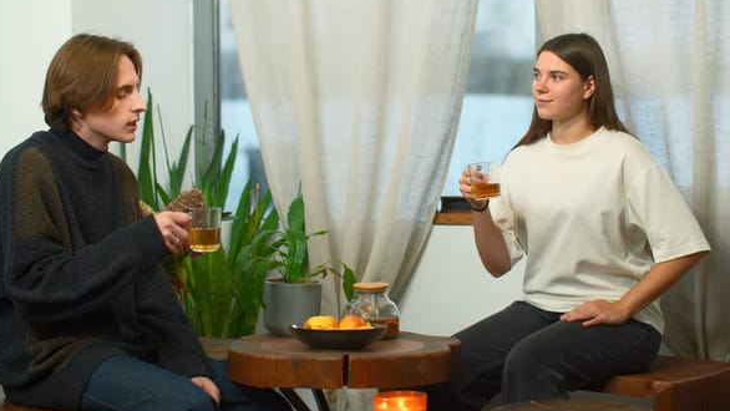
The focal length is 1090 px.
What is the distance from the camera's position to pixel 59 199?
2364 millimetres

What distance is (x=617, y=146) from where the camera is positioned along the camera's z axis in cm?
298

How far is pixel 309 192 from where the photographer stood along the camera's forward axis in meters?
3.81

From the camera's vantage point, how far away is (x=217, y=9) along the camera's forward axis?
14.0ft

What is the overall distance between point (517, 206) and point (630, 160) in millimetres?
372

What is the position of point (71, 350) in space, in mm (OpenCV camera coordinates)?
(-636, 314, 2363)

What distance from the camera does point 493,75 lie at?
3713mm

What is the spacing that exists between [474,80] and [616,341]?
123 centimetres

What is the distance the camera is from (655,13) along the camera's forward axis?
3215 mm

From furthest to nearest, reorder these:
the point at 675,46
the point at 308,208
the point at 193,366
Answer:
the point at 308,208 → the point at 675,46 → the point at 193,366

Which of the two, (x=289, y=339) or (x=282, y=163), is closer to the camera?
(x=289, y=339)

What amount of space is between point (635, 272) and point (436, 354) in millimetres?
704

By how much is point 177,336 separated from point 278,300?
986 mm

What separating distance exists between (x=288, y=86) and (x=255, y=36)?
0.22m

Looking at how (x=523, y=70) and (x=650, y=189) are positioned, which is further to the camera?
(x=523, y=70)

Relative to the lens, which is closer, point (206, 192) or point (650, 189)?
point (650, 189)

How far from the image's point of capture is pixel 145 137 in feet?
12.7

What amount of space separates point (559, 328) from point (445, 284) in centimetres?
90

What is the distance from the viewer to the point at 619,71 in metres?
3.27

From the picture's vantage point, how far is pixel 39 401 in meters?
2.38

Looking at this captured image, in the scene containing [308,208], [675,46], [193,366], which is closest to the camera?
[193,366]

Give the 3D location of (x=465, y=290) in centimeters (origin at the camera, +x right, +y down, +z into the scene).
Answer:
(34, 29, 370)

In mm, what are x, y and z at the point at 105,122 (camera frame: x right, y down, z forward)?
(-589, -188, 2471)
